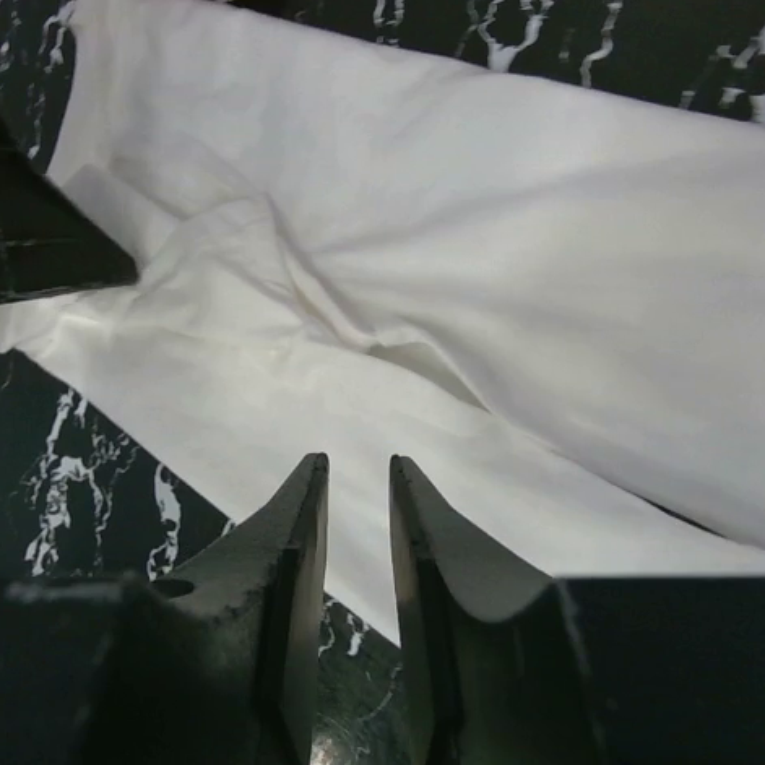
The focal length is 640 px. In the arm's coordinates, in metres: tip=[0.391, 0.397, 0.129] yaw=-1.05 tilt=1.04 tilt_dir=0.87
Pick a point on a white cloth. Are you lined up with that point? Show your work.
White cloth: pixel (546, 291)
Where the gripper would land if lowered straight down: (503, 456)
Offset right in the image ≈ 0.019 m
Offset up in the image ≈ 0.061 m
Image right, in the arm's axes = (cos(yaw), sin(yaw)) = (cos(-1.05), sin(-1.05)) = (0.498, -0.867)
Image up, in the arm's axes = (-sin(yaw), cos(yaw)) = (0.867, 0.498)
Move = offset right × image right + offset up × image up = 0.019 × (0.498, -0.867) + 0.061 × (0.867, 0.498) = (0.062, 0.014) m
Goal = tip + move = (0.391, 0.397) + (0.062, 0.014) = (0.453, 0.411) m
Distance to move = √(0.062² + 0.014²) = 0.064 m
Lined up (within 0.02 m)? 0.064 ≥ 0.02, so no
